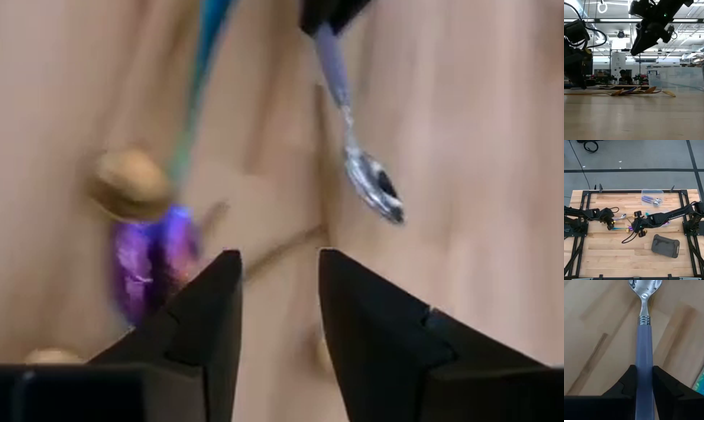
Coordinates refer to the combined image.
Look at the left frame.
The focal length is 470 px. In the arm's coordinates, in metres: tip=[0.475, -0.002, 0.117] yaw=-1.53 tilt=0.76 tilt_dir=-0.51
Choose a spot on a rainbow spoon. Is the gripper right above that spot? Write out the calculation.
Rainbow spoon: pixel (194, 83)
Going straight down, the gripper lands at: (162, 290)
Offset right in the image ≈ 0.017 m
Offset up in the image ≈ 0.107 m
Image right, in the arm's axes = (cos(yaw), sin(yaw)) = (cos(-1.53), sin(-1.53)) = (0.041, -0.999)
Image up, in the arm's axes = (-sin(yaw), cos(yaw)) = (0.999, 0.041)
Move = offset right * image right + offset up * image up = 0.017 * (0.041, -0.999) + 0.107 * (0.999, 0.041) = (0.108, -0.013) m
Target = tip + move = (0.475, -0.002) + (0.108, -0.013) = (0.583, -0.015) m
Distance to move = sqrt(0.108^2 + (-0.013)^2) = 0.109 m
Lined up (within 0.02 m)? 0.109 >= 0.02, so no
